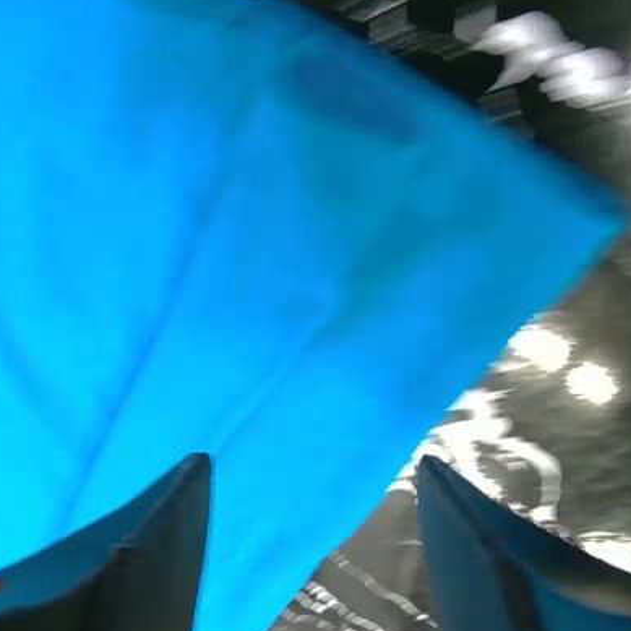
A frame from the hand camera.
[INFO] jaw tips to the blue cloth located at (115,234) forward along the approach axis (metres): 0.079
[INFO] the blue cloth left-right relation to gripper: left
